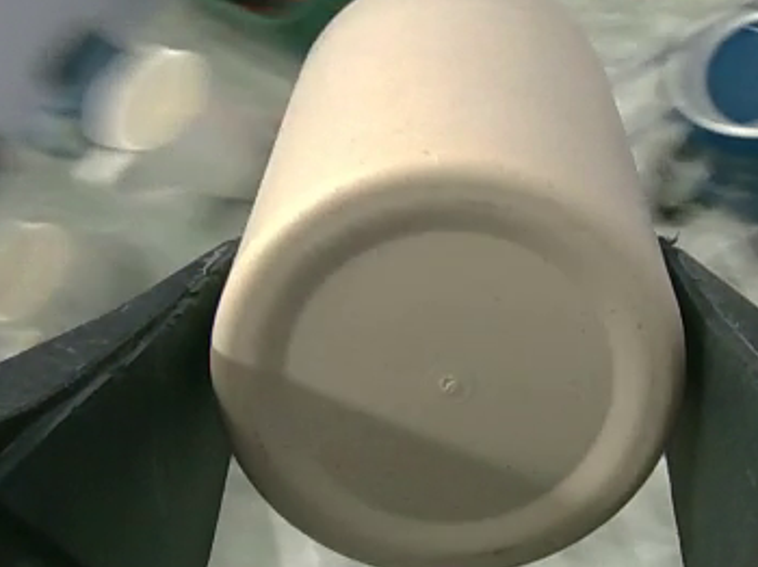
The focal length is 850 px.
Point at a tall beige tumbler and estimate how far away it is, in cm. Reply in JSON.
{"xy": [451, 347], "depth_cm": 10.4}
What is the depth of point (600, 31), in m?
0.617
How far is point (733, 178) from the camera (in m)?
0.420
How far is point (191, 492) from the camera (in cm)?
10.9
